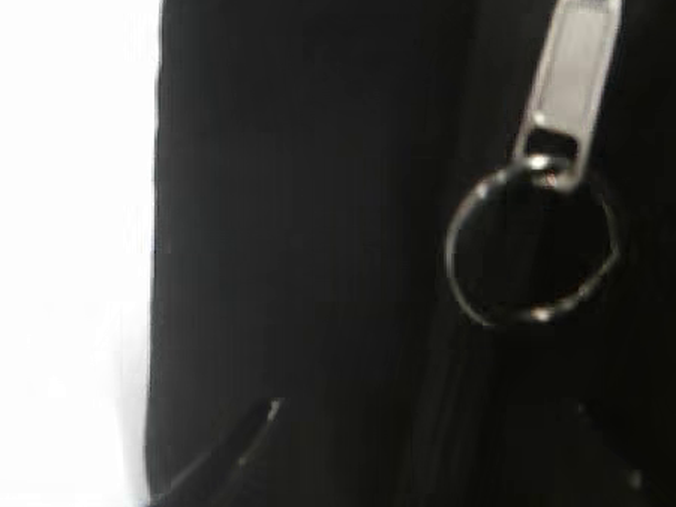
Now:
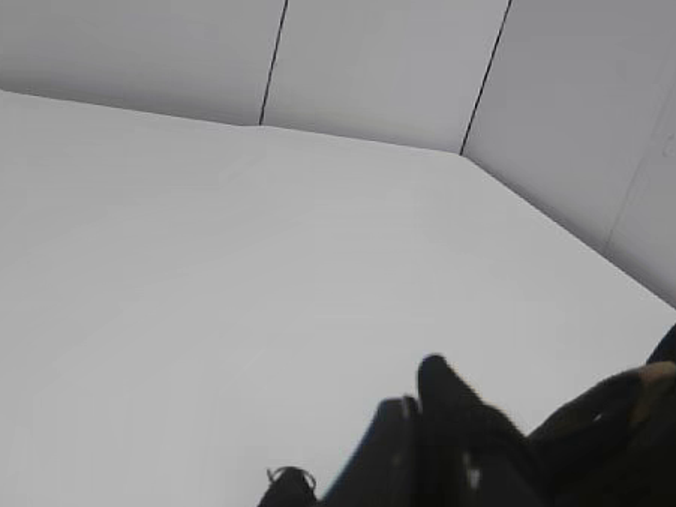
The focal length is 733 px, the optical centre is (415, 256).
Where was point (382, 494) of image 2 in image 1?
on the gripper
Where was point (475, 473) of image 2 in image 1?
on the gripper
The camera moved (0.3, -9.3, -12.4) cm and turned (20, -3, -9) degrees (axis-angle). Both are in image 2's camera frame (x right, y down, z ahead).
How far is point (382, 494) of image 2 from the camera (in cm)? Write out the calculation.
In image 1: it moves with the camera, so can't triangulate
Depth by eye ~ 8.6 cm
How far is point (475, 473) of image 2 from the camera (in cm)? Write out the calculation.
In image 1: it moves with the camera, so can't triangulate
Depth by eye ~ 9.0 cm
